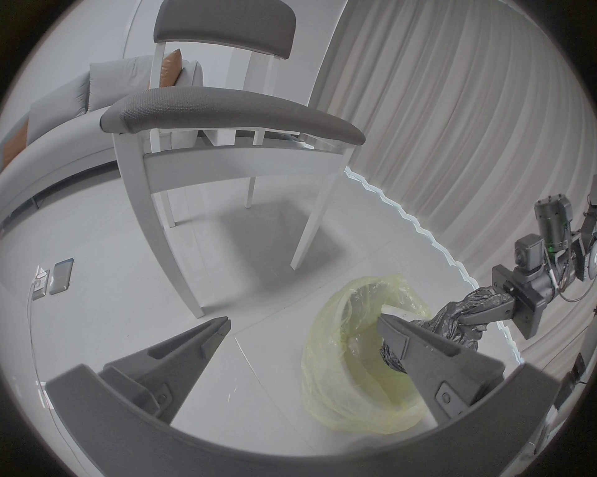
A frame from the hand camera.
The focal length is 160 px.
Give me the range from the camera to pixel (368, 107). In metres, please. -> Its depth is about 1.200 metres.
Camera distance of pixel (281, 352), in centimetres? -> 36.0 centimetres, roughly.
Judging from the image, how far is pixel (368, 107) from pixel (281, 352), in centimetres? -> It's about 190.0 centimetres.
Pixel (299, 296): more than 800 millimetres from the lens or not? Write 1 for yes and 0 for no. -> 0
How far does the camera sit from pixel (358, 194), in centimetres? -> That's 122.9 centimetres.
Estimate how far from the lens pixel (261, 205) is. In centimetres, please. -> Somewhere near 76.0 centimetres.
